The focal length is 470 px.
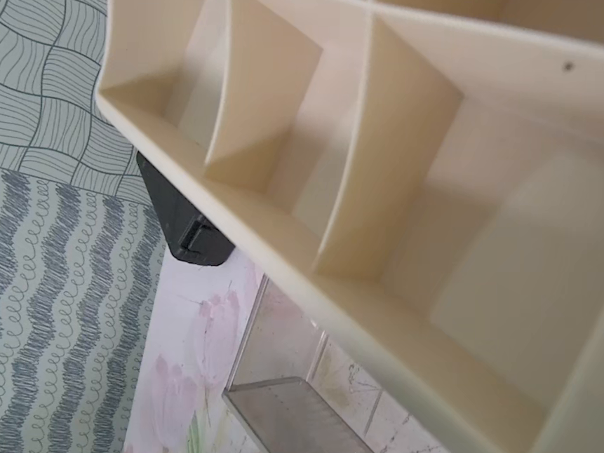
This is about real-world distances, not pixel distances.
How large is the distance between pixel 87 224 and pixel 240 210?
22.81 inches

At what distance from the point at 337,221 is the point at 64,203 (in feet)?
1.980

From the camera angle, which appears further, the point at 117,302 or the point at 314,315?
the point at 117,302

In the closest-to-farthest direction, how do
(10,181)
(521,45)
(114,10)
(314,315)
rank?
(521,45), (314,315), (114,10), (10,181)

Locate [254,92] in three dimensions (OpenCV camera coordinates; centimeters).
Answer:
(-1.3, -3.6, 13.8)

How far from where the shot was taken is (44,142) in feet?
1.988

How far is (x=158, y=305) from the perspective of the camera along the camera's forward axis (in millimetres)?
656

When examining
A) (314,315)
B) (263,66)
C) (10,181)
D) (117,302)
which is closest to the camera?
(314,315)

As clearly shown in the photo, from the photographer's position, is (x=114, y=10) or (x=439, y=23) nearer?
(x=439, y=23)

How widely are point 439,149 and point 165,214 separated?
0.474 metres

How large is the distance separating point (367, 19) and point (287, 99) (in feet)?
0.189

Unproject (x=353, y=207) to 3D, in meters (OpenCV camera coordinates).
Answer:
(0.012, -0.004, 0.102)

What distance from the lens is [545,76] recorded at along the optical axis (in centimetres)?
6.9

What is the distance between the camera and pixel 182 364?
0.589m

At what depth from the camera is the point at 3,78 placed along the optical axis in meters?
0.575

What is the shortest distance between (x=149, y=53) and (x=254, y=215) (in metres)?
0.100

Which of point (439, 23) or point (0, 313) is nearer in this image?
point (439, 23)

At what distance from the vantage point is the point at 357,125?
0.308 feet

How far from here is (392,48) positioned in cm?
9.0

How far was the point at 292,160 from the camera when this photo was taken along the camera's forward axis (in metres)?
0.146

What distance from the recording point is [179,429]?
0.568m

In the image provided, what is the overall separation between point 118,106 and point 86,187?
0.495 meters

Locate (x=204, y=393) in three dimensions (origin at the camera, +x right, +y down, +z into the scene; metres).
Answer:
(-0.106, 0.176, 0.547)
